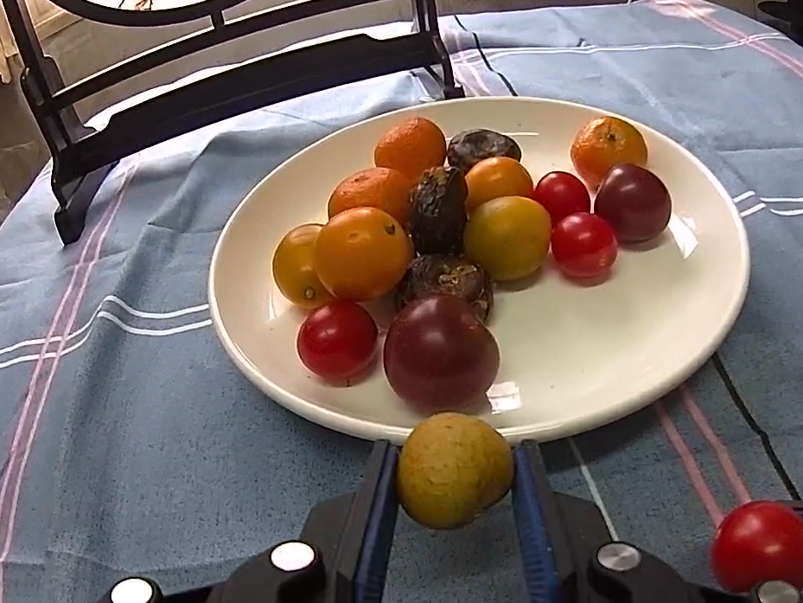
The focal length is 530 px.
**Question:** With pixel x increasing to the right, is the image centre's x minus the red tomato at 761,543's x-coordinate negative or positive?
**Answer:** Negative

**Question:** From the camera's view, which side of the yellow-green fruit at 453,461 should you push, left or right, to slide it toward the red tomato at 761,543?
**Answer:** Left

